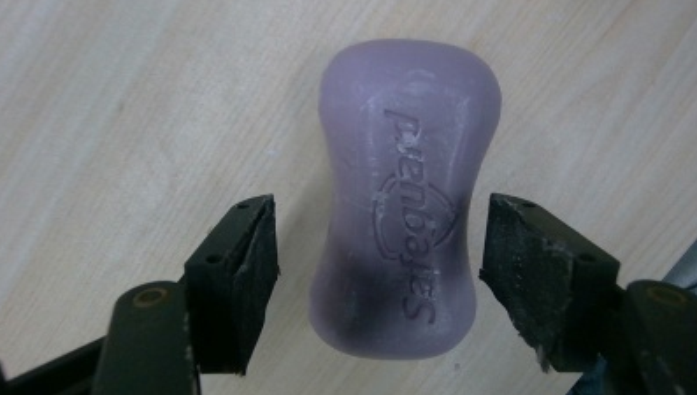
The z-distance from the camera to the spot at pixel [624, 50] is 12.5 centimeters.
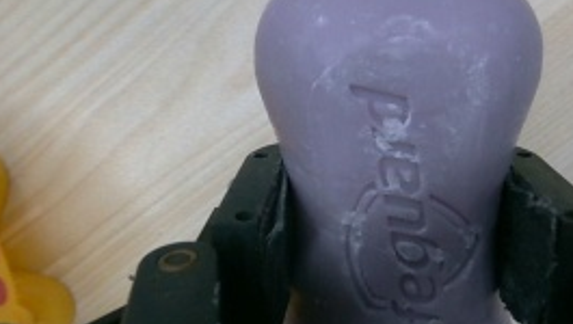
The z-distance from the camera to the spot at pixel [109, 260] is 20.9 centimeters.
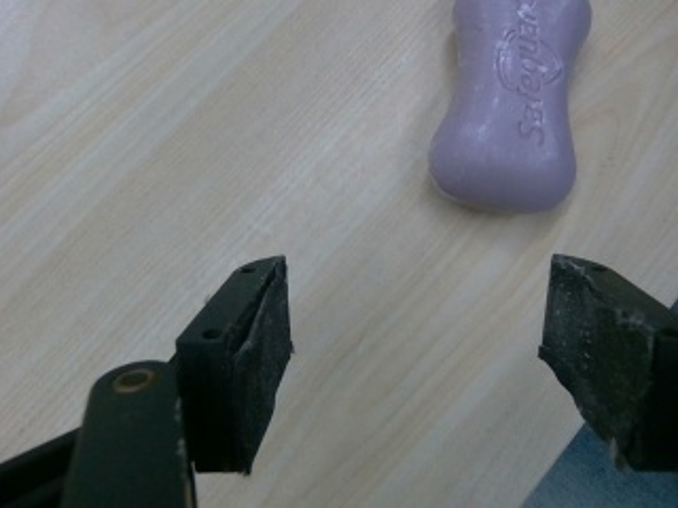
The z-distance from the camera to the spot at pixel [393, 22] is 18.9 centimeters.
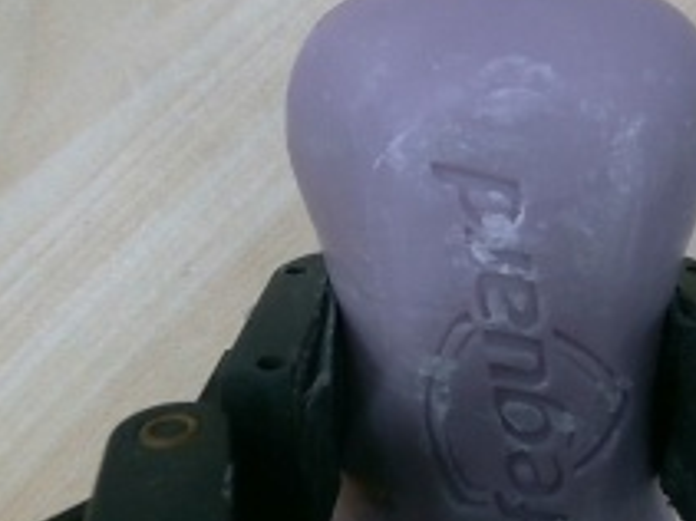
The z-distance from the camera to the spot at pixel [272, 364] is 7.1 centimeters.
